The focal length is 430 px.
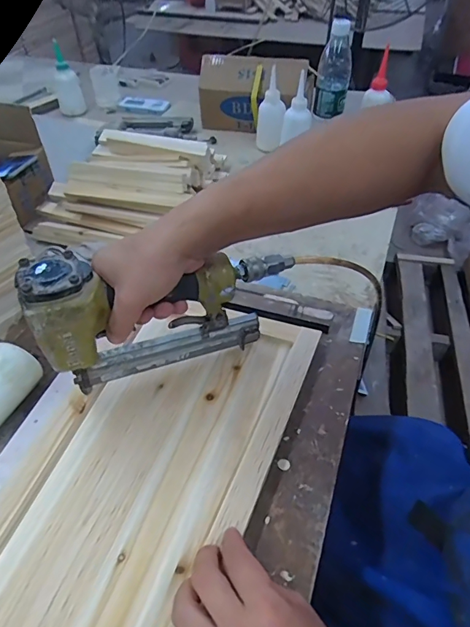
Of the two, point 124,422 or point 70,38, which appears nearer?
point 124,422

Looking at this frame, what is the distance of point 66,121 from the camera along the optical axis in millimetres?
1044

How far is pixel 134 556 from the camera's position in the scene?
371 mm

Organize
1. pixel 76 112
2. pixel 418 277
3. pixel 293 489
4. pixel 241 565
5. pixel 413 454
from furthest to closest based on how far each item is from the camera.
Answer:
pixel 418 277, pixel 76 112, pixel 413 454, pixel 293 489, pixel 241 565

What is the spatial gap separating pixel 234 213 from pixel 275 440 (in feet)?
0.746

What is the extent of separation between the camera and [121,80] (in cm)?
120.9

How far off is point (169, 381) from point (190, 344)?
52mm

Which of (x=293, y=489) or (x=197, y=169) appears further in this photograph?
(x=197, y=169)

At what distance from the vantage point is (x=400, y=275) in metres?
1.496

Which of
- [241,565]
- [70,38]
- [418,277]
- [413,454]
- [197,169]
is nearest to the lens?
[241,565]

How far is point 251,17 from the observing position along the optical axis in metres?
1.620

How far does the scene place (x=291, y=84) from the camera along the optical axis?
0.876 meters

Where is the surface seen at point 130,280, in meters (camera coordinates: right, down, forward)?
(-0.090, -0.029, 0.371)

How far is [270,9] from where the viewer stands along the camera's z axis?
171.7 cm

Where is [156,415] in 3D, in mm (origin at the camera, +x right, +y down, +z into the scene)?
(-84, 110, 463)

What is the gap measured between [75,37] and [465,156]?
273.1 cm

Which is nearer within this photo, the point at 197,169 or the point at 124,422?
the point at 124,422

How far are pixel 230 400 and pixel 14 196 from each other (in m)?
0.513

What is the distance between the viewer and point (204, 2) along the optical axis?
1765mm

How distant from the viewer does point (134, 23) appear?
1.785m

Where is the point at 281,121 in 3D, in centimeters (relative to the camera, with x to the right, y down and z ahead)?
(9.3, -38.2, 85.2)

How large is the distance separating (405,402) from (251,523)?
0.903 metres
